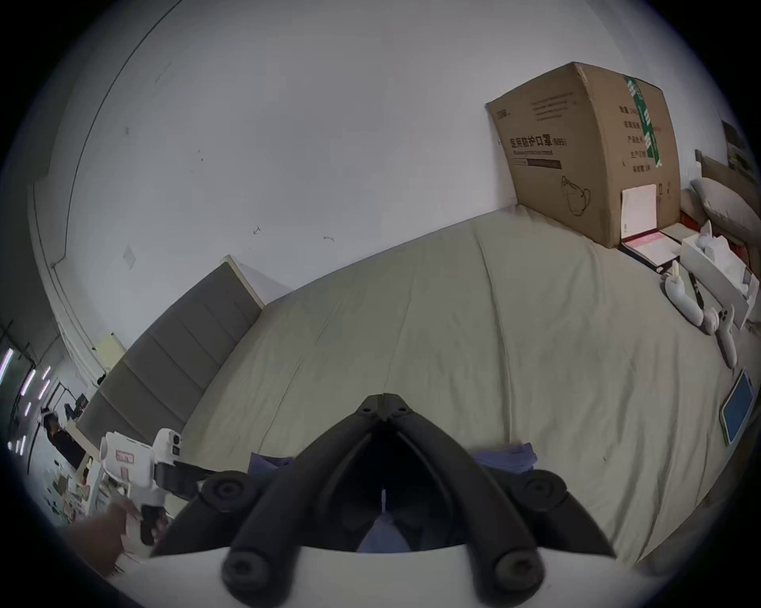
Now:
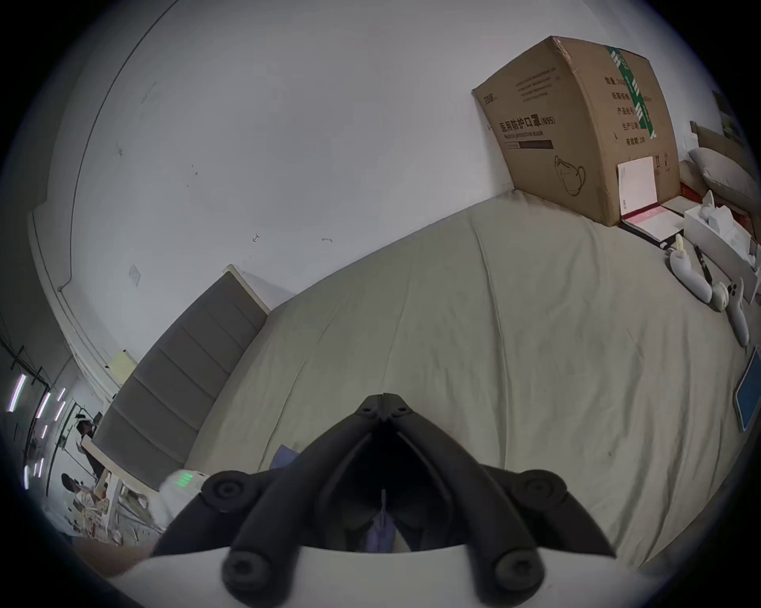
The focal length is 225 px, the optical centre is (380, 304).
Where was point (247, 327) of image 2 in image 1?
[241, 320]
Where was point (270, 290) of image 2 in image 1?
[267, 284]
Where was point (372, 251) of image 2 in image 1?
[373, 253]
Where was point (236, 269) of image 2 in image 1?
[233, 260]
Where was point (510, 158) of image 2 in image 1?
[517, 174]
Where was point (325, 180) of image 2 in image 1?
[333, 178]
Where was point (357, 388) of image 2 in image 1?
[359, 388]
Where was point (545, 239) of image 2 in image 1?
[548, 256]
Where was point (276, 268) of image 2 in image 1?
[275, 262]
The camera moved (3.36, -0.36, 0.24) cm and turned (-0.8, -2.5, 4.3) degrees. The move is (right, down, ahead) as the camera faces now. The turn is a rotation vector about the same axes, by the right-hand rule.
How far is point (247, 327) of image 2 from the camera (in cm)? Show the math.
Same point in image 1: (241, 320)
Lens distortion: too large to triangulate
Estimated depth: about 107.9 cm
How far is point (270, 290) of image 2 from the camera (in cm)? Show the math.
Same point in image 1: (267, 284)
Lens distortion: too large to triangulate
Estimated depth: about 123.3 cm
